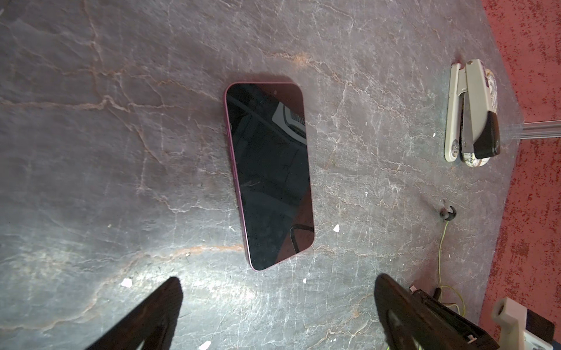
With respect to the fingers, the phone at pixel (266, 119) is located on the left.
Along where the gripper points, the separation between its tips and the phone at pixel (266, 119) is 4 in.
